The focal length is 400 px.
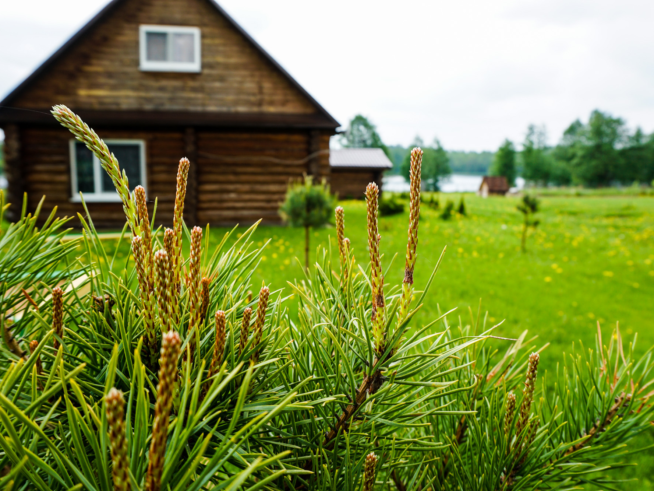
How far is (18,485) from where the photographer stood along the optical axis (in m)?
0.40

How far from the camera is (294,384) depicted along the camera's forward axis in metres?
0.57

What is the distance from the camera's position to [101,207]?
8.73m

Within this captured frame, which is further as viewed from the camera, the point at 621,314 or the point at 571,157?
the point at 571,157

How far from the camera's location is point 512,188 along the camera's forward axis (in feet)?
125

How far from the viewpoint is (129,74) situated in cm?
866

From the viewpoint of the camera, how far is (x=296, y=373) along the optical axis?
1.96 feet

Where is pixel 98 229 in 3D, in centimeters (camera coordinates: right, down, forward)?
(-500, -35, 869)

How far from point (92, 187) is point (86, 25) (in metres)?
3.36

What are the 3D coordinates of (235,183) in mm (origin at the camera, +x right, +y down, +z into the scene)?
(-2142, -1449, 9340)

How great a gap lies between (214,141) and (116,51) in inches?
111

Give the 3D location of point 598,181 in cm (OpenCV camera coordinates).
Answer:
(3714, -880, 5579)

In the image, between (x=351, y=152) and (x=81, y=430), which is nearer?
(x=81, y=430)

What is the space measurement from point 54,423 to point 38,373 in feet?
0.31

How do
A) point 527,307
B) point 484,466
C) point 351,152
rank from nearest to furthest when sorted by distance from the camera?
point 484,466 < point 527,307 < point 351,152

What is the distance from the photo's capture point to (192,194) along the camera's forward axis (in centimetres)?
898

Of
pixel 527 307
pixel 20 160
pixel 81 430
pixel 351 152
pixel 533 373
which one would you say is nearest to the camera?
pixel 81 430

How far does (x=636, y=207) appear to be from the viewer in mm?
20915

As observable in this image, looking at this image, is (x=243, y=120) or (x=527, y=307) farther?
(x=243, y=120)

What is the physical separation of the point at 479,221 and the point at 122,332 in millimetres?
13647

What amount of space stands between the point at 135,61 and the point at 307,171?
14.6ft

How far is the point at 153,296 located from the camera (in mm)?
427

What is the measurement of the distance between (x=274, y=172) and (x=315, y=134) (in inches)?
50.9
